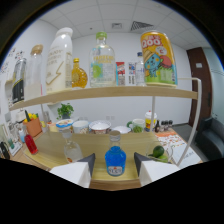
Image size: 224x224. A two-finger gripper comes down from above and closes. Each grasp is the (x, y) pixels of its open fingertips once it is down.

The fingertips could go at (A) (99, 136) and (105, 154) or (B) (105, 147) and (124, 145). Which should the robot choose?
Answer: B

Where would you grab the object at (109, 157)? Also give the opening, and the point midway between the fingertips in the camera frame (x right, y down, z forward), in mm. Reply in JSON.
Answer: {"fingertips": [[101, 151], [129, 145]], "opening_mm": 51, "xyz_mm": [7, 62, 142]}

